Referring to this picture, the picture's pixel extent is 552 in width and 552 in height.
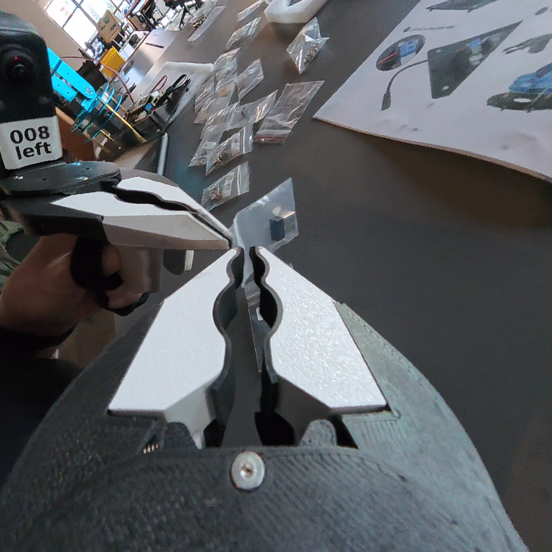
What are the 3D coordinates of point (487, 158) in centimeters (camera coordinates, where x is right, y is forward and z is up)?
(10.6, 15.3, 6.0)

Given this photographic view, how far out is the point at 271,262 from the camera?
0.119 m

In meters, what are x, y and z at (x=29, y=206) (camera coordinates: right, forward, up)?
(-0.136, 0.144, 0.039)

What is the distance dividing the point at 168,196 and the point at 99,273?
0.230ft

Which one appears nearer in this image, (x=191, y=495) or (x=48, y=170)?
(x=191, y=495)

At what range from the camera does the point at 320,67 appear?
0.289m

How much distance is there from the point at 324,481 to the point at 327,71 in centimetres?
32.9

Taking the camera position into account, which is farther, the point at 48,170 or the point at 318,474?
the point at 48,170

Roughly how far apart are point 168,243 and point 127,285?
0.196 ft

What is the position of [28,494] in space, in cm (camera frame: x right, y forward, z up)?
(-4.4, 4.7, -3.9)

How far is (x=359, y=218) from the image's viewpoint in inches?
7.34

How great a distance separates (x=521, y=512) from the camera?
10.3 cm

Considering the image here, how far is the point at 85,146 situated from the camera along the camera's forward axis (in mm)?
3119

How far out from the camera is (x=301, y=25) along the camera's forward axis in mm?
352

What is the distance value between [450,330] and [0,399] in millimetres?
290

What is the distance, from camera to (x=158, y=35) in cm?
262.0

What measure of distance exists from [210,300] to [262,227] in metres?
0.066

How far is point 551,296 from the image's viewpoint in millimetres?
123

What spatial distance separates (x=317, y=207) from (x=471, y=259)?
10.0 cm

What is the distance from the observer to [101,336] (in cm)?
228.6
